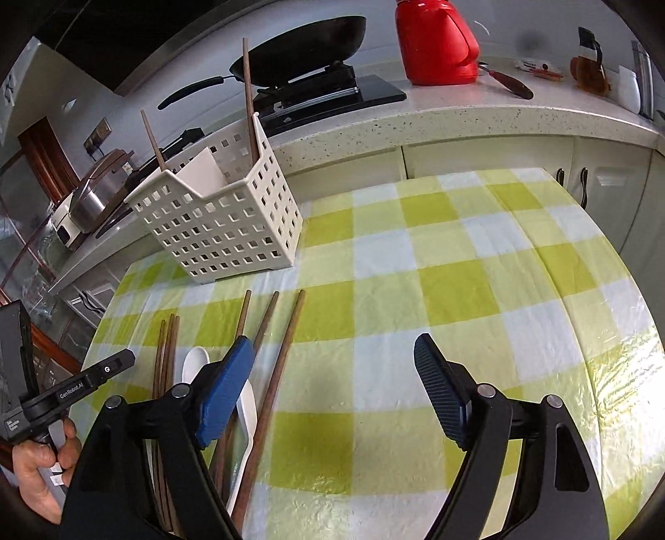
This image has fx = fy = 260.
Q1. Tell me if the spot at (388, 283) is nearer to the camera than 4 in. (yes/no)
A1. no

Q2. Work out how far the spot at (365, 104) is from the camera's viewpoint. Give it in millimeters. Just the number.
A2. 285

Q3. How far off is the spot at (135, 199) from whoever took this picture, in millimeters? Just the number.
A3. 194

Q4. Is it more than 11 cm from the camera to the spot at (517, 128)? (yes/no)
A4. yes

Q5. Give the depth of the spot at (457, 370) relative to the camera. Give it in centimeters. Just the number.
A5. 8.2

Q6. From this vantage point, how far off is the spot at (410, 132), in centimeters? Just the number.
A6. 24.2

